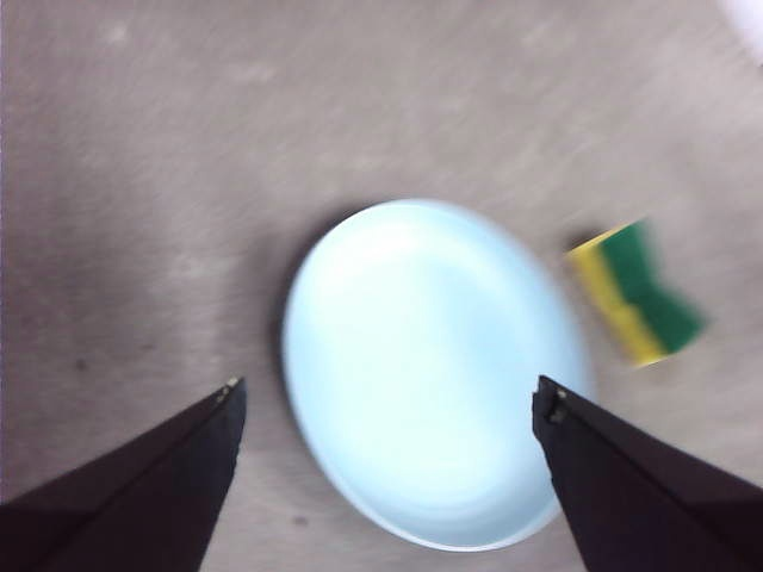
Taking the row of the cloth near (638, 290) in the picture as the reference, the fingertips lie below it.
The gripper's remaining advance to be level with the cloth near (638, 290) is 26.7 centimeters.
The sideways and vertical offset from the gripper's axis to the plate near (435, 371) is 2.7 centimeters right and 9.2 centimeters down.
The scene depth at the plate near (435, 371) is 33.0 centimeters.
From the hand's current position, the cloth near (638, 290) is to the right.
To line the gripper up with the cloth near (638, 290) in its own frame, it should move 18.6 centimeters right and 7.4 centimeters down.
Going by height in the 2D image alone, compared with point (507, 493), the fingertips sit higher.
